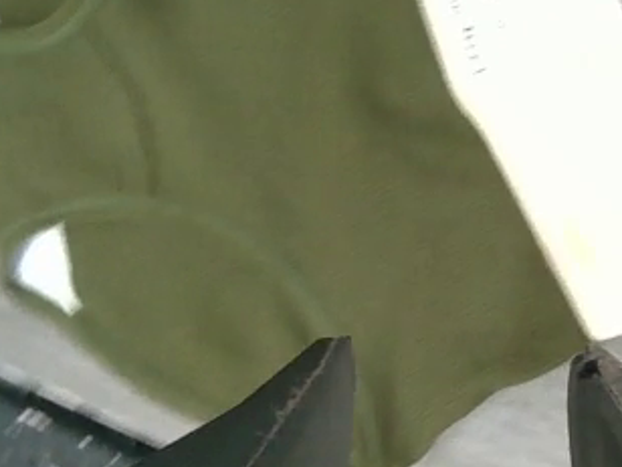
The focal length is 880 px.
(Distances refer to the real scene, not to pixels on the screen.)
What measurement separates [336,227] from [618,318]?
9.7 cm

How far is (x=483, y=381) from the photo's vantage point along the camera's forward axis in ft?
0.904

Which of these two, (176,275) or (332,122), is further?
(176,275)

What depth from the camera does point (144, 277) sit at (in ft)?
1.076

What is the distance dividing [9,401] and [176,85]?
0.143 metres

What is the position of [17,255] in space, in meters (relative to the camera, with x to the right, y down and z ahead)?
(-0.109, 0.009, 0.356)

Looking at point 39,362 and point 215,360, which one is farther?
point 39,362

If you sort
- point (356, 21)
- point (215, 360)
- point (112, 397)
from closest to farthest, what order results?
point (356, 21) → point (215, 360) → point (112, 397)

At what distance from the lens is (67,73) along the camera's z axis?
0.340 meters

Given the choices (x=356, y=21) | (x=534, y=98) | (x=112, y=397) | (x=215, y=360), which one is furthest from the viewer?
(x=112, y=397)

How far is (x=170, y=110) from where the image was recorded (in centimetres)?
32.1

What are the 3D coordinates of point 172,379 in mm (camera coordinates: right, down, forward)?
(-48, 53, 329)

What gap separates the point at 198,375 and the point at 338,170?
0.092 metres

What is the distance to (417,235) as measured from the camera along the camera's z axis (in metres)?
0.280

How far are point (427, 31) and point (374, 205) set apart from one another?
5.8cm

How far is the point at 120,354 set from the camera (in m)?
0.338

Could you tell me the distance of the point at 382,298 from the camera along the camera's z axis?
287 mm

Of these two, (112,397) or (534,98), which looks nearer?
(534,98)

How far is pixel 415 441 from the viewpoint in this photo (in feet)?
0.947

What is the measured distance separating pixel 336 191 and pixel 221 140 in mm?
47

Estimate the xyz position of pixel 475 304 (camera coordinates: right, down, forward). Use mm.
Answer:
(52, 22, 272)

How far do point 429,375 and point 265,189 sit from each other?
0.084m

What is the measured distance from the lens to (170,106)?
0.321 meters
